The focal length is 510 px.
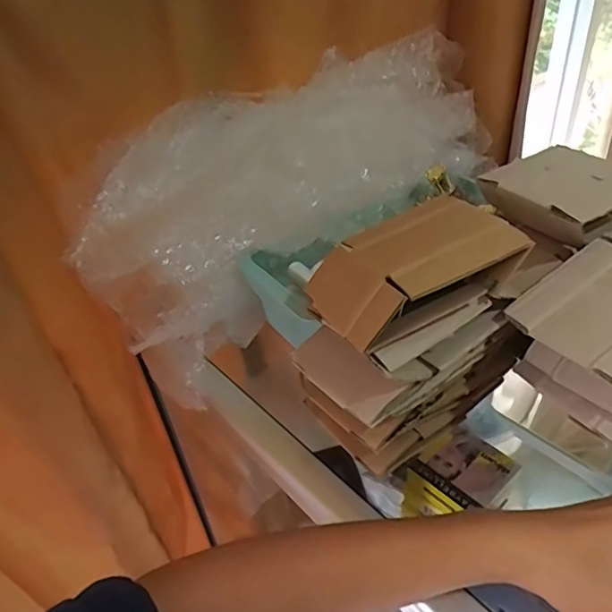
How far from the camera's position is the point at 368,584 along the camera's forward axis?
0.305 m

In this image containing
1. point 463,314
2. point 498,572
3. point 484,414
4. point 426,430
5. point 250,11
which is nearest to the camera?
point 498,572

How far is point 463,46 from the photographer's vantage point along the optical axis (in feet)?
2.094

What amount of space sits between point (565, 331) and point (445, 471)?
26.0 cm

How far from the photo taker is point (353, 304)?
0.340m

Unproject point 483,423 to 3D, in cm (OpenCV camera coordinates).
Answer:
(23.8, 15.8, 68.6)

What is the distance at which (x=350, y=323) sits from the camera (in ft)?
1.122

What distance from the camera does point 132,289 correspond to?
0.507 metres

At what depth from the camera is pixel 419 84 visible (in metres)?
0.616

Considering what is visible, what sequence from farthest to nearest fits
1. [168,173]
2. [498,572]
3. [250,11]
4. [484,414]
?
[484,414]
[250,11]
[168,173]
[498,572]

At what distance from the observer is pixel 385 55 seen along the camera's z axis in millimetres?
611

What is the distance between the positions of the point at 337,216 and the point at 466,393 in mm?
226

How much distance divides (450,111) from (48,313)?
471 millimetres

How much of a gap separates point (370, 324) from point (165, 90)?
0.450 metres

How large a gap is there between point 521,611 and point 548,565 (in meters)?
0.160

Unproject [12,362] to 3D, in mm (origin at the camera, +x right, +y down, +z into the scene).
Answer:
(-222, 43, 387)

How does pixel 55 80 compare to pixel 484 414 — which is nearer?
pixel 55 80

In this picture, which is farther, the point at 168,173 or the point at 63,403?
the point at 168,173

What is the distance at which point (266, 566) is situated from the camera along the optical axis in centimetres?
30.1

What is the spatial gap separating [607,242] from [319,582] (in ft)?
1.009

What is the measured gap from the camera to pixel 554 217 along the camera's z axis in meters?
0.379

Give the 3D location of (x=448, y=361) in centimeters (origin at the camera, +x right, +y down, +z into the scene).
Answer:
(10.1, 4.0, 36.2)

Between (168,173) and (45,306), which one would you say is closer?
(45,306)
